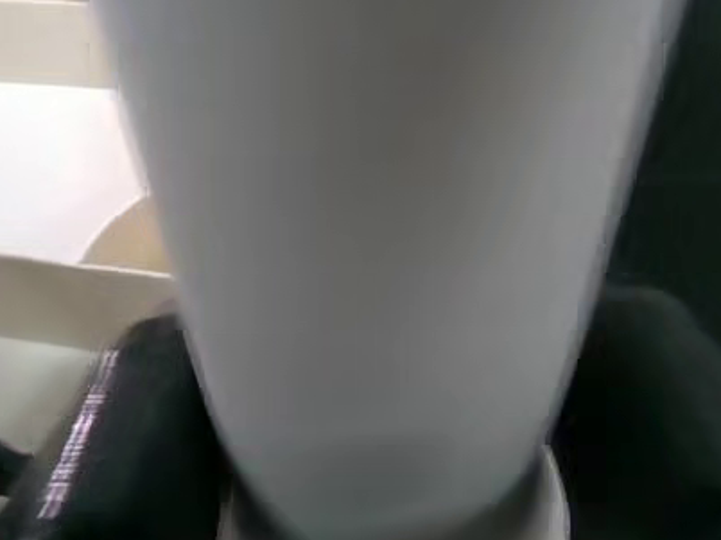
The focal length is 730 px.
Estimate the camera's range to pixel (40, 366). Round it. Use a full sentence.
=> Looking through the camera, pixel (40, 366) is about 18 cm away.
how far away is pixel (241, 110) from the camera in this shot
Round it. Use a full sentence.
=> From the lens, pixel (241, 110) is about 5 cm away.
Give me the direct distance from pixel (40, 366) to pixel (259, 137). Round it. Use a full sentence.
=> In the real scene, pixel (40, 366) and pixel (259, 137) are separated by 16 cm, point to point.
